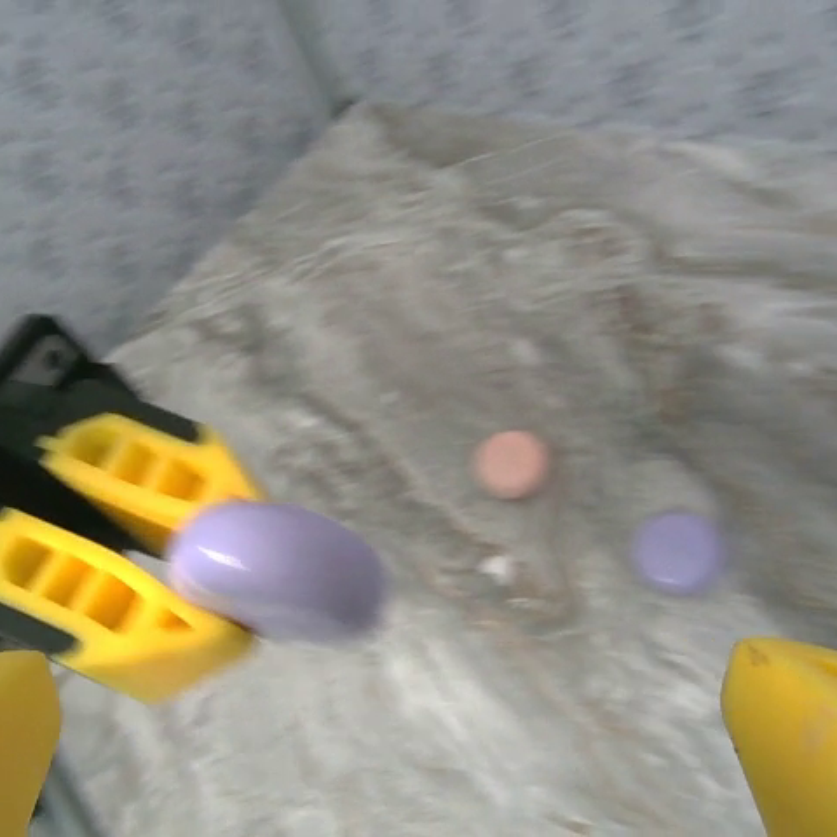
Suppose a sheet of paper hides the photo's right half. Would most of the purple disc at (677, 550) be hidden?
1. yes
2. no
1
To crop away whatever lies beyond the purple disc at (677, 550), on the side opposite the pink disc at (511, 462), which edge of the image would you trim, left or right?
1. right
2. left
1
